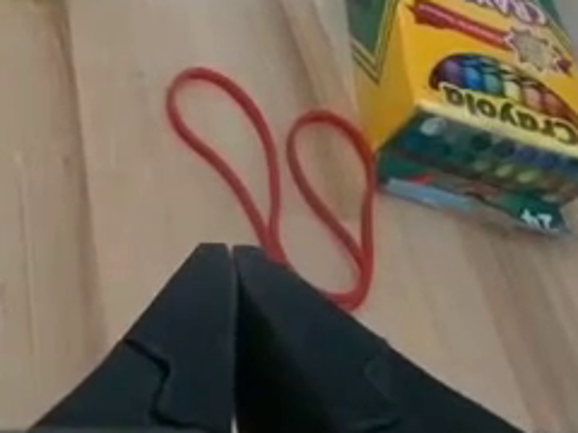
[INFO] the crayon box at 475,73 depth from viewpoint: 25.0 cm
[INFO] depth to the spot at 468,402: 6.9 cm
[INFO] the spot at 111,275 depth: 18.4 cm
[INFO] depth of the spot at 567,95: 26.6 cm
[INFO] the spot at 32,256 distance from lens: 17.7 cm
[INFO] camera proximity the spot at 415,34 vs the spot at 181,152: the spot at 181,152
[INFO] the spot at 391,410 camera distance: 6.6 cm
